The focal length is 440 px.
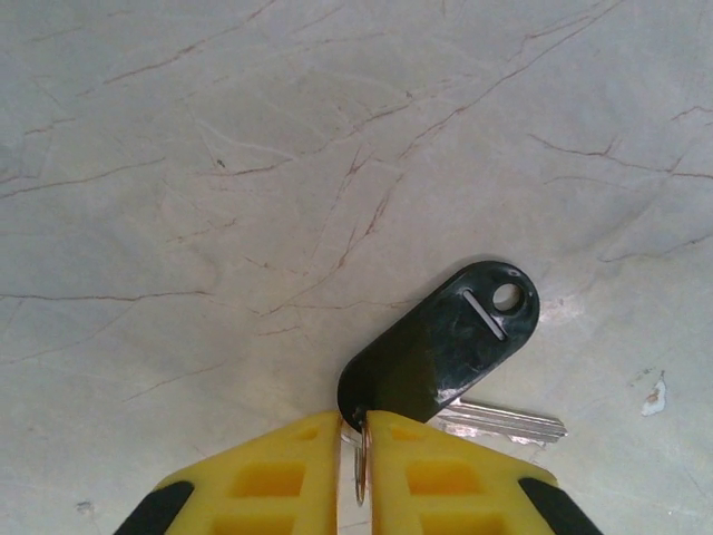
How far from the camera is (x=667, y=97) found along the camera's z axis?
0.083 m

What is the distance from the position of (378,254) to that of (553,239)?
0.119ft

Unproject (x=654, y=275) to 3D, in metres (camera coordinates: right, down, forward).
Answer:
(0.066, 0.001, 0.093)

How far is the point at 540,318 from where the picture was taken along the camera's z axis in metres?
0.095

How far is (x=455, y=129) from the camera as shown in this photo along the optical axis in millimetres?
82

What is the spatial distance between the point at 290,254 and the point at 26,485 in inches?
3.24

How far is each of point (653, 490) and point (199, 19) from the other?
0.485ft

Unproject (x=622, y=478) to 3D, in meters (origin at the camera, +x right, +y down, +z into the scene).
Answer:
(0.068, 0.053, 0.109)

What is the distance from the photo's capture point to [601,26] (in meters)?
0.079

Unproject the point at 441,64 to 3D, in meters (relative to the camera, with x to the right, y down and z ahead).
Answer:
(0.017, -0.037, 0.079)

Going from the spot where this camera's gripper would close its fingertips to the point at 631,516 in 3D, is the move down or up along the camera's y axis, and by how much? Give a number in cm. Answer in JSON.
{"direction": "down", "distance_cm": 2.9}

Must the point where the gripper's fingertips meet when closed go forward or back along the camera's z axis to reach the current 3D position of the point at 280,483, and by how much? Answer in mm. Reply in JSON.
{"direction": "back", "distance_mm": 21}

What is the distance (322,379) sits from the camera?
0.096m

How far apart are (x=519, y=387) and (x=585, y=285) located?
2.7 centimetres

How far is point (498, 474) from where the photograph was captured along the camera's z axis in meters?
0.064

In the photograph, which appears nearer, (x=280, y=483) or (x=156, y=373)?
(x=280, y=483)

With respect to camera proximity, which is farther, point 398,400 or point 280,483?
point 398,400

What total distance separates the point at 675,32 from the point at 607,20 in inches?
0.52

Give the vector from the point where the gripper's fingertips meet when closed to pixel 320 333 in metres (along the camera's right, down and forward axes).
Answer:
(-0.007, -0.021, 0.000)

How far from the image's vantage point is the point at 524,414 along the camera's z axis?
0.333 feet

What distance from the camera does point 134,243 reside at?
3.35 inches

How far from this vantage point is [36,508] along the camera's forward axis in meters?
0.101

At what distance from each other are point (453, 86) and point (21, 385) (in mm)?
107

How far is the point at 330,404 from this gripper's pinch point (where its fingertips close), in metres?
0.009
